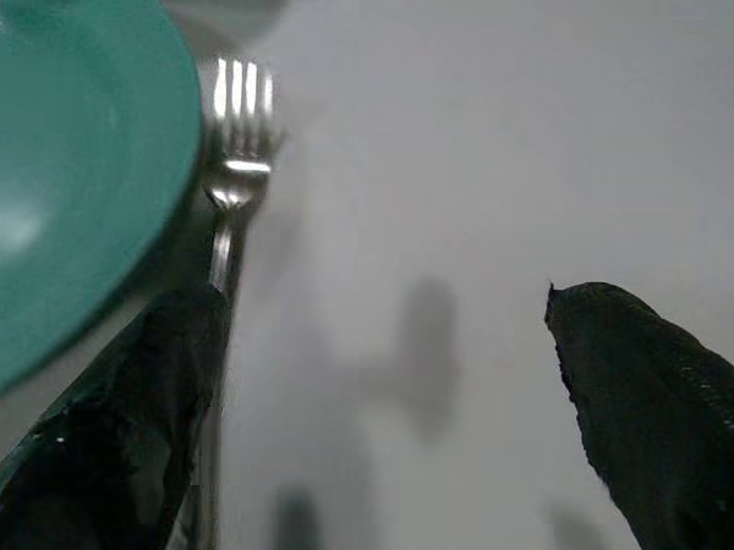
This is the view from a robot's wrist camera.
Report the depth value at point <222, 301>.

The camera is 9.5 centimeters from point <222, 301>.

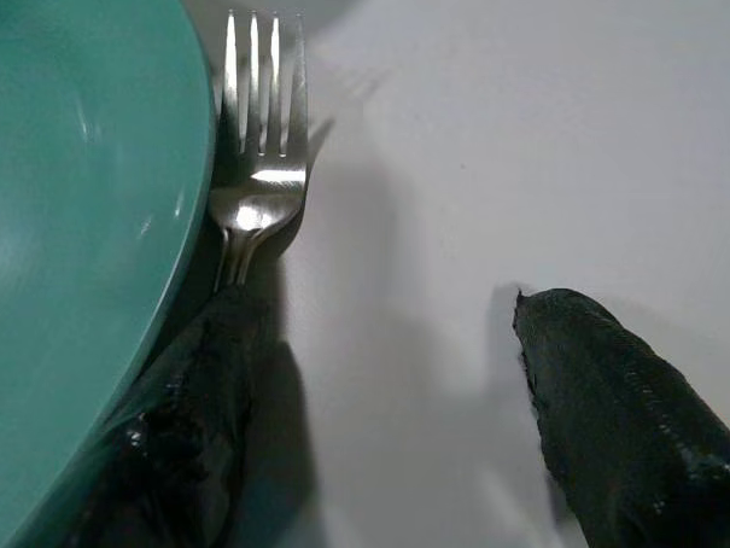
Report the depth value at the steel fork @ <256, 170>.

The camera is 11.7 centimeters from the steel fork @ <256, 170>.

